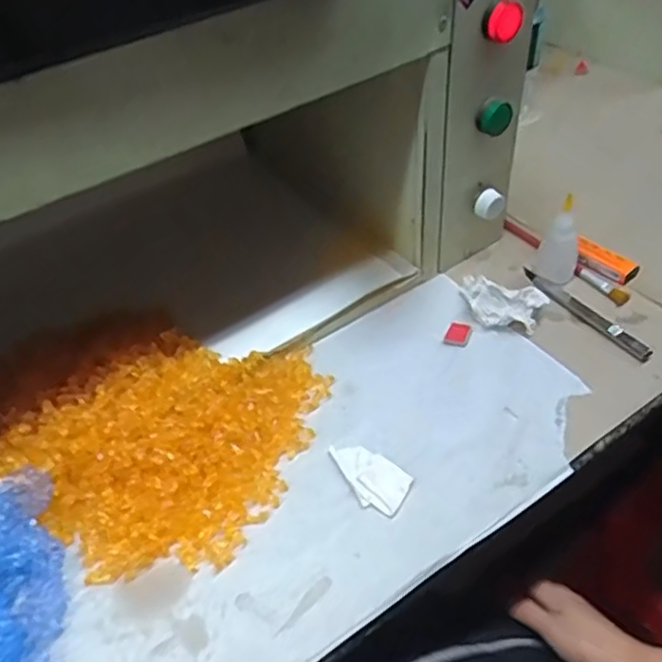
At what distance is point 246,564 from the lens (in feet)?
1.389

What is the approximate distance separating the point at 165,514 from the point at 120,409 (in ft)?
0.284

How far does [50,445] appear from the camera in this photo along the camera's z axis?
1.506ft

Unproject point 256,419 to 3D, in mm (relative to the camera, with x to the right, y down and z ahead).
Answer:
(-56, 67, 488)

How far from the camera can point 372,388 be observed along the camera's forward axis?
51.5 cm

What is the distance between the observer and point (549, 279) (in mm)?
615

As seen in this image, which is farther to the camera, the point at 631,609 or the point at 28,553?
the point at 631,609

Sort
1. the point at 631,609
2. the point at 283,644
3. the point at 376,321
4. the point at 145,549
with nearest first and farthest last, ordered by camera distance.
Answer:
the point at 283,644, the point at 145,549, the point at 376,321, the point at 631,609

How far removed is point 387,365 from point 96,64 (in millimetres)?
305

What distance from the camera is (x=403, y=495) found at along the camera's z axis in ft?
1.455

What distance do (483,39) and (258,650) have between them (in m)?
0.436

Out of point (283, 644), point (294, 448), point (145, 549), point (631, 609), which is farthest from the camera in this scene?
point (631, 609)

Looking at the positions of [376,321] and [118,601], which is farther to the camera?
[376,321]

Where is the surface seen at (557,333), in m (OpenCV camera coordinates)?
(0.189, 0.002, 0.545)

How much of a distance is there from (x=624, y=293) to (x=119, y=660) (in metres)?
0.477

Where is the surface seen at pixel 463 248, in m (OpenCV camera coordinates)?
(0.125, -0.078, 0.613)

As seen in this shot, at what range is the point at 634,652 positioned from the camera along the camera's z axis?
1.556 ft

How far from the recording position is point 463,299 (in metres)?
0.571

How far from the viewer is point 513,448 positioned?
1.528 feet

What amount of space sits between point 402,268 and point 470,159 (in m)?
0.110

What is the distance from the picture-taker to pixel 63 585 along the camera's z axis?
0.417 m

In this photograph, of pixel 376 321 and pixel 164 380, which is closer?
pixel 164 380

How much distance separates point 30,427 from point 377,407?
0.254 m
